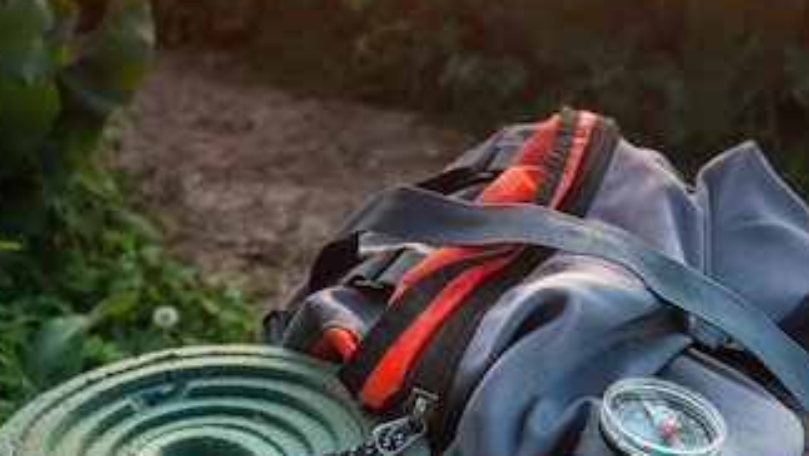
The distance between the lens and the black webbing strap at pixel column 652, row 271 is 46cm.
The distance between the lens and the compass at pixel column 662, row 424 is 43cm.
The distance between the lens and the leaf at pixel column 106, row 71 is 110cm.
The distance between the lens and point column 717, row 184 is 60cm.
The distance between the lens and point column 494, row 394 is 44cm.
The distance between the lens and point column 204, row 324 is 115cm.
